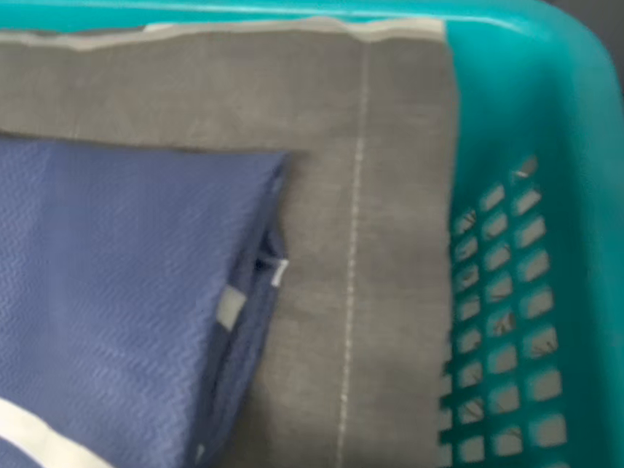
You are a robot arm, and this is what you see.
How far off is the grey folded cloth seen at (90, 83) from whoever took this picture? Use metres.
Somewhere near 0.138 m.
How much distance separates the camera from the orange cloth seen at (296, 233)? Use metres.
I can't see the orange cloth here.
